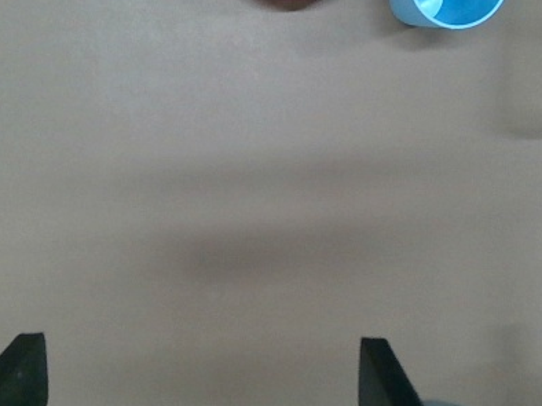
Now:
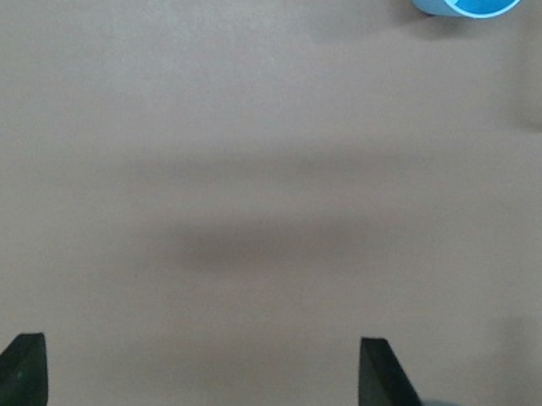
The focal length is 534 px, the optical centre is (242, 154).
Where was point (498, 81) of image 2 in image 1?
[482, 90]
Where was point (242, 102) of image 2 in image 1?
[228, 117]
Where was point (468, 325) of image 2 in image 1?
[461, 334]
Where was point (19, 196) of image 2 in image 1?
[9, 216]
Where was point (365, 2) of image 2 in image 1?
[346, 15]
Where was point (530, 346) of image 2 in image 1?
[524, 353]
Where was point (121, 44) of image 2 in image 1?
[107, 64]
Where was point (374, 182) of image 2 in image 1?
[362, 193]
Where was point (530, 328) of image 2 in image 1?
[524, 335]
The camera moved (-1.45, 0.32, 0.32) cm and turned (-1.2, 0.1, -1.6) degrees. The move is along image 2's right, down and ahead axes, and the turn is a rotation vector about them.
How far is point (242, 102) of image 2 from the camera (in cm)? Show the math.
In image 1: (228, 117)
Lens distortion: small
Corrected for the turn = (228, 117) rotated by (1.2, -0.1, 1.6) degrees = (228, 105)
Shift in x = 228 - 242 = -14 px
Pixels from centre = 228 - 242 = -14 px
Depth = (focal length * move right - pixels from centre * move ahead) / shift = (534 * (-1.45) - (-14) * 0.32) / (-14) = (-774.3 - (-4.48)) / (-14) = -769.82 / (-14) = 55.0 cm
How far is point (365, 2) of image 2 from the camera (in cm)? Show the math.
In image 1: (346, 15)
Lens distortion: small
Corrected for the turn = (346, 15) rotated by (1.2, -0.1, 1.6) degrees = (350, 6)
Shift in x = 350 - 365 = -15 px
Pixels from centre = 350 - 242 = 108 px
Depth = (focal length * move right - pixels from centre * move ahead) / shift = (534 * (-1.45) - 108 * 0.32) / (-15) = (-774.3 - 34.56) / (-15) = -808.86 / (-15) = 53.9 cm
